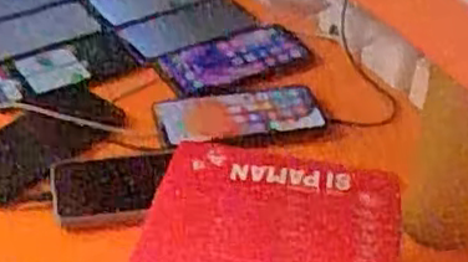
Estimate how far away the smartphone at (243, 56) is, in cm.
94.9
